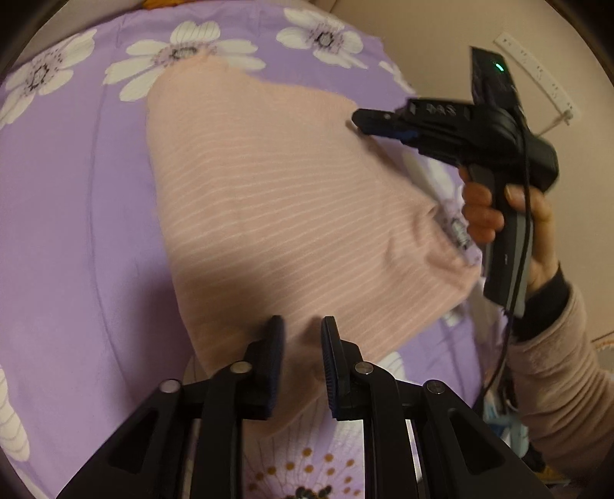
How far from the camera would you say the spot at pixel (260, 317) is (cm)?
The spot at pixel (260, 317) has a depth from the camera of 12.3 cm.
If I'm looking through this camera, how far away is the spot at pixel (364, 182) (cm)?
The camera is separated from the spot at pixel (364, 182) by 19.7 cm.
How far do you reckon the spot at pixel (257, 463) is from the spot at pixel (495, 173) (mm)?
Between the spot at pixel (257, 463) and the spot at pixel (495, 173), the distance is 253 mm.
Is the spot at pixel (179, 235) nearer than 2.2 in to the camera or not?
No
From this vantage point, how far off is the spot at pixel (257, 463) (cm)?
The spot at pixel (257, 463) is at a depth of 9.4 cm.
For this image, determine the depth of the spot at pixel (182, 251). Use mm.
Looking through the camera, the spot at pixel (182, 251) is about 115 mm away.
